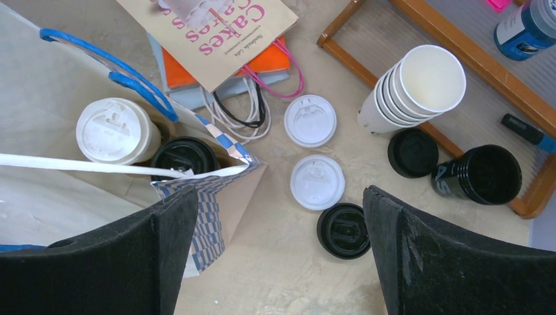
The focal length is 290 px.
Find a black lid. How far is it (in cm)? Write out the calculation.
Position in the image: (343, 230)
Edges: (336, 204), (348, 259)
Size in pixels = √((348 - 336)² + (259 - 204)²) = 56 px
Actual size ≈ 8.7 cm
Distance from the camera = focal length · actual size / size in pixels = 290 · 8.7 / 56 = 45.1 cm
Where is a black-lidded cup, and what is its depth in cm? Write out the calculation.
Position in the image: (183, 156)
Edges: (158, 149), (216, 159)
Size in pixels = √((216 - 158)² + (159 - 149)²) = 59 px
Actual size ≈ 7.2 cm
Distance from the camera = focal length · actual size / size in pixels = 290 · 7.2 / 59 = 35.4 cm
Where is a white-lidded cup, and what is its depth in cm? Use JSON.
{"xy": [117, 130], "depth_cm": 35.0}
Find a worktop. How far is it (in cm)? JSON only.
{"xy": [275, 275], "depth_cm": 46.4}
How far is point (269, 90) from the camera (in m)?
0.470
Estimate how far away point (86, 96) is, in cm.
38.2
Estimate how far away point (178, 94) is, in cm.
48.3
